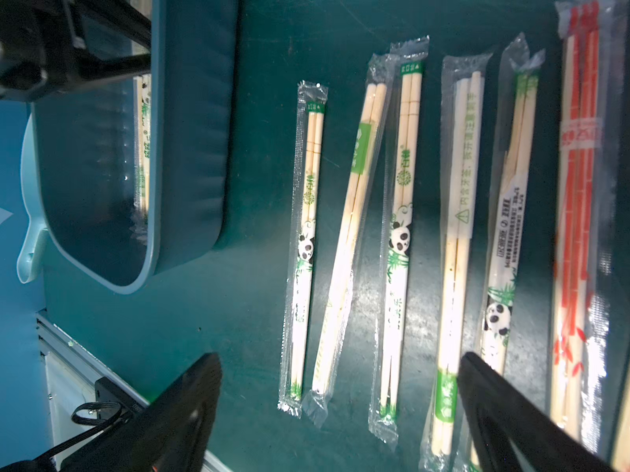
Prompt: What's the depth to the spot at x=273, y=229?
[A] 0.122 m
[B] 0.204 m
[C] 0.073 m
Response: [B]

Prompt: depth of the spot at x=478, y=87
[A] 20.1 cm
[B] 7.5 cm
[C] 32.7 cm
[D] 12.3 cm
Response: [D]

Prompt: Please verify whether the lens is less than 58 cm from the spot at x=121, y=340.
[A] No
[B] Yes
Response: [B]

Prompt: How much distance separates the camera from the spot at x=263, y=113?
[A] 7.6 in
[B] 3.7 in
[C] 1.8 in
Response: [A]

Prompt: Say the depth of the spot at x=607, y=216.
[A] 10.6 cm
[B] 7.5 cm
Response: [A]

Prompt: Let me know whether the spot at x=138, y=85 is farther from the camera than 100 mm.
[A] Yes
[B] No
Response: [A]

